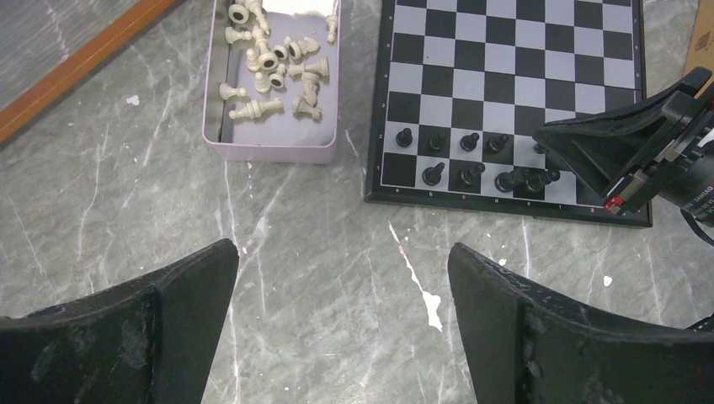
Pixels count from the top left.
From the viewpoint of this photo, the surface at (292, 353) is 33.0 cm away.
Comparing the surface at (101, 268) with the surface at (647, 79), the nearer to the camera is the surface at (101, 268).
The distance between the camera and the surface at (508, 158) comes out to 35.2 cm.
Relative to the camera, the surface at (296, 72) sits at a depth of 36.3 cm.
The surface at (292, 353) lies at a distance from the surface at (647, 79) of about 46.8 cm.
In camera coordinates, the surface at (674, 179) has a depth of 23.6 cm.
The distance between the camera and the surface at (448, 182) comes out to 34.5 cm.
